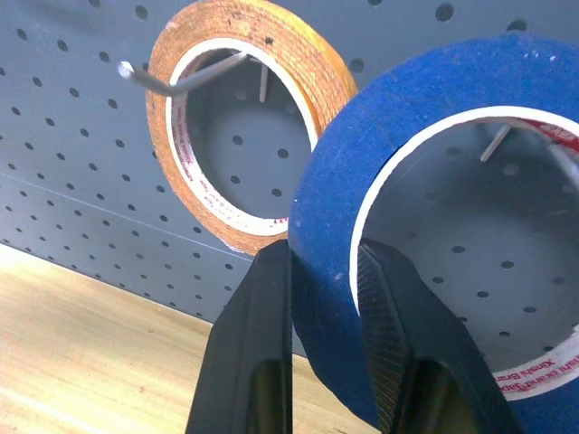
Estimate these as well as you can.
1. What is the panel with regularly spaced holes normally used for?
It is normally used for hanging tools and supplies on hooks or pegs inserted into its holes.
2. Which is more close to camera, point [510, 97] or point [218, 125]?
point [510, 97]
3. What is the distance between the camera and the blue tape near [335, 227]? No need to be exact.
about 0.09 metres
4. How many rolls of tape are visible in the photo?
Two rolls
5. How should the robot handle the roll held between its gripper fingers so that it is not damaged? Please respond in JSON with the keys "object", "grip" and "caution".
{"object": "roll of blue tape", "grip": "Hold the ring firmly with one finger inside the hole and the other against the outer edge.", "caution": "Avoid squeezing hard enough to deform the cardboard core, and clear the metal hook before moving the roll sideways."}
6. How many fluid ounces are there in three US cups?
There are 24 US fluid ounces in three US cups.
